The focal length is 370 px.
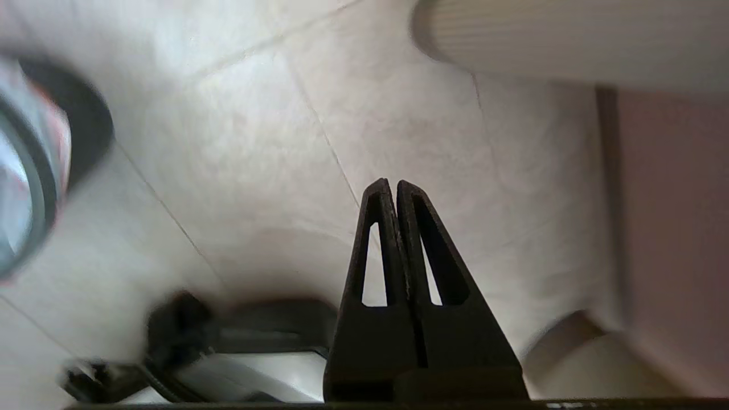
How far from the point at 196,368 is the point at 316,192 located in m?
0.345

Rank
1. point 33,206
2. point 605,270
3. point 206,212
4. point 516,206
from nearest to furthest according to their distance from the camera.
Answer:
1. point 33,206
2. point 206,212
3. point 516,206
4. point 605,270

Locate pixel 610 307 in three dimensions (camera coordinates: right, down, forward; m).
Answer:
(0.686, 0.284, 1.027)

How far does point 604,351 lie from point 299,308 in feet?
2.421

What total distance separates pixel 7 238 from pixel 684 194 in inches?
39.44

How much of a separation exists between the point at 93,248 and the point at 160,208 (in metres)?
0.127

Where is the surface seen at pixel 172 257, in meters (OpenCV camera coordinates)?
(-0.349, 0.090, 0.657)

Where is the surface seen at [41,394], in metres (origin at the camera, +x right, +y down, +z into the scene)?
(-0.614, 0.354, 0.687)

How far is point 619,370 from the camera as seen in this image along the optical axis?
0.823 metres

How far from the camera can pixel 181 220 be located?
2.093 feet

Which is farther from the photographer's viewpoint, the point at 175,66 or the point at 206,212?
the point at 206,212

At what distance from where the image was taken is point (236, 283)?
712mm

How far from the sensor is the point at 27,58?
49.6cm

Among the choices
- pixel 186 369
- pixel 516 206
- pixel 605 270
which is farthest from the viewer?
pixel 605 270

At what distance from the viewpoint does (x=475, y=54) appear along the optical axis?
500 mm

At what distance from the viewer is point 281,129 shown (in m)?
0.630

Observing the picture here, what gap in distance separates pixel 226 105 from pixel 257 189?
15.3cm

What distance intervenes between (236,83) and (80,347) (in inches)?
22.27

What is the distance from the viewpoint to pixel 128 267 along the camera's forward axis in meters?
0.640

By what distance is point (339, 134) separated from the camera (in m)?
0.659

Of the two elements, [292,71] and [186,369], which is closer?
[186,369]

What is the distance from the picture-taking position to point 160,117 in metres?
0.570
